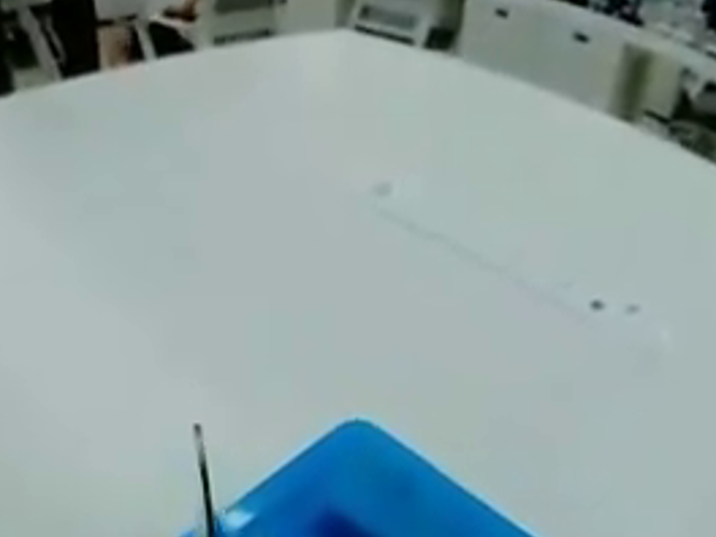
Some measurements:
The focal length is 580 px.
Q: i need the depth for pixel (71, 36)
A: roughly 211.1 cm
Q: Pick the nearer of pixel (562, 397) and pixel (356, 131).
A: pixel (562, 397)
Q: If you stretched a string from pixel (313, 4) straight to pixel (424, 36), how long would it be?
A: roughly 69.5 cm
